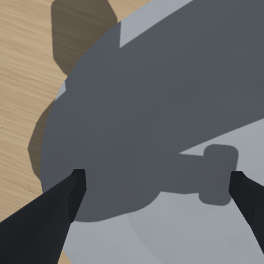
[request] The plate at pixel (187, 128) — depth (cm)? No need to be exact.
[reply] 15
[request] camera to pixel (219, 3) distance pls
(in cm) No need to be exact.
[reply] 11
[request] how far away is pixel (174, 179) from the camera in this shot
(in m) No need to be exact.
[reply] 0.16
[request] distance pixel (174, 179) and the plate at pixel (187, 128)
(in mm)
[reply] 37
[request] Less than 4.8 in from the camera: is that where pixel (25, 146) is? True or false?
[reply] false
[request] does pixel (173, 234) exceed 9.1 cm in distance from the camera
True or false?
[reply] true
